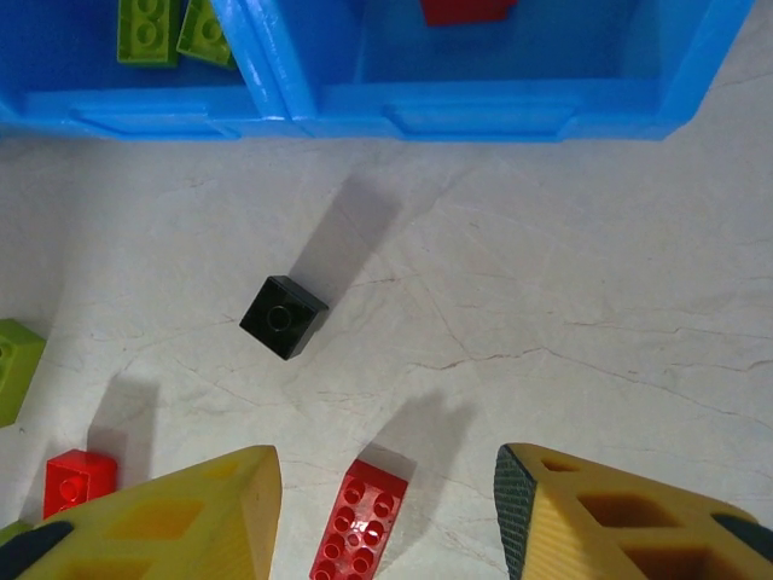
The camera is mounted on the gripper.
If a sheet slid horizontally across the camera's lens and covered the lime-green lego located at (149, 23) before the single-stud cube located at (285, 314), which side did it come in from, right or left?
left
If the red lego located at (368, 500) started tipping sideways toward the lime-green lego located at (149, 23), which side of the red lego located at (368, 500), left or right as the camera sees it, would need a brace?
left
